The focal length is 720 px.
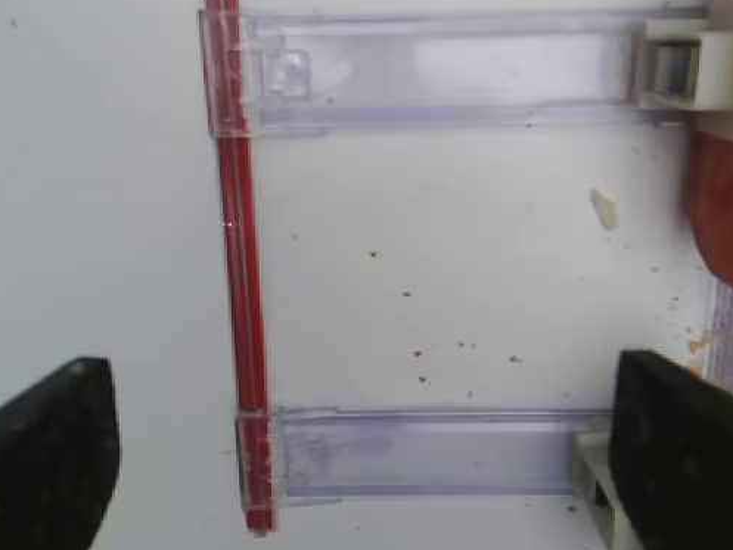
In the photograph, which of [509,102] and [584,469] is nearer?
[509,102]

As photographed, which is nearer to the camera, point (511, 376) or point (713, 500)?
point (713, 500)

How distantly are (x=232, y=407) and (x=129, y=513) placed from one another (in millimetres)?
63

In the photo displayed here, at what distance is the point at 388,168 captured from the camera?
0.24 meters

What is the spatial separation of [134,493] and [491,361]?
145 millimetres

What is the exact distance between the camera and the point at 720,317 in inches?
9.98

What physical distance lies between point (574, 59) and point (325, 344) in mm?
127

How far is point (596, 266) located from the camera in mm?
248

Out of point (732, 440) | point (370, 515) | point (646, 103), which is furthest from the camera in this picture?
point (370, 515)

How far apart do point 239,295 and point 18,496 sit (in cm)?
16.4

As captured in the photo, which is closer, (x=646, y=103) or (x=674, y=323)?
(x=646, y=103)

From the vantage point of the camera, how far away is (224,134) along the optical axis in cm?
23.5

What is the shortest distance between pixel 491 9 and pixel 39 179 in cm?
15.8

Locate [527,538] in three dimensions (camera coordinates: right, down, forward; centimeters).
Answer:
(6.2, 10.1, 28.6)

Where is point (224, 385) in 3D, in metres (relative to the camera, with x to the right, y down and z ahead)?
(-0.052, 0.040, 0.266)

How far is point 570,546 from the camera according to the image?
28.7 cm

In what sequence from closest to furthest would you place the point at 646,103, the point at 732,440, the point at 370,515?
the point at 732,440 < the point at 646,103 < the point at 370,515

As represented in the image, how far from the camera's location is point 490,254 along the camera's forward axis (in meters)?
0.25

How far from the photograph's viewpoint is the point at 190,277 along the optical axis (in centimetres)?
25.2

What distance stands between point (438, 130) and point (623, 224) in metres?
0.07

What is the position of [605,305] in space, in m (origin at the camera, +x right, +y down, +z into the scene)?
(0.083, 0.011, 0.253)

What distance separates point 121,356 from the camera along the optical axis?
263mm

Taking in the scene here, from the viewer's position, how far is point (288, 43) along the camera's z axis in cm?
22.5
